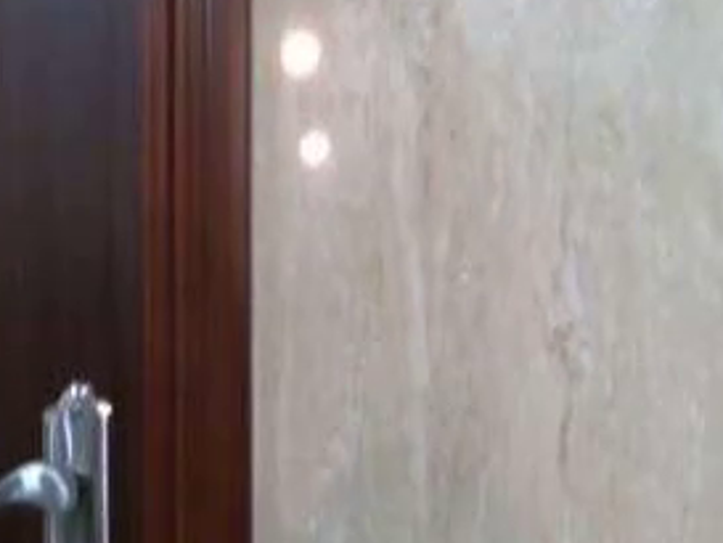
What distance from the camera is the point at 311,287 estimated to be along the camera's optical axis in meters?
0.429

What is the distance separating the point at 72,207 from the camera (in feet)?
1.721

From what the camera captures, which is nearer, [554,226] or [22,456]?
[554,226]

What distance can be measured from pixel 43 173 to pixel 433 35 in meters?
0.250

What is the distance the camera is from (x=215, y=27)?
42.4 centimetres

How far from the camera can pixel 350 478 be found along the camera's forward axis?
419mm

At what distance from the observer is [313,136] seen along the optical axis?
43.7 centimetres

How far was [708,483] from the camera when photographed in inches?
16.63

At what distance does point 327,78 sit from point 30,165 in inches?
8.26

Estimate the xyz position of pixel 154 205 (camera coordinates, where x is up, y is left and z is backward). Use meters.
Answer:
(0.025, 0.103, -0.423)

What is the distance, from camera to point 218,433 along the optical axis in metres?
0.401

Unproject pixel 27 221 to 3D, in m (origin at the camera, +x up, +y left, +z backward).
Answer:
(0.025, 0.211, -0.524)

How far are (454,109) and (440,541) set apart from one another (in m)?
0.157

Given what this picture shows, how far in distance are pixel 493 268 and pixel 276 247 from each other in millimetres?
105

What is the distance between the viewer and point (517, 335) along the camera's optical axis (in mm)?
429

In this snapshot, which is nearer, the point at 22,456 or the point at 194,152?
the point at 194,152

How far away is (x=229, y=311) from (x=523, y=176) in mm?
150

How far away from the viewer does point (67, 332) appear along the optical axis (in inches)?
20.37

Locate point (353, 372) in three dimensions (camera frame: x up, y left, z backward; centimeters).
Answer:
(-3.7, 0.5, -42.5)

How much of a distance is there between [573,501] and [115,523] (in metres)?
0.262
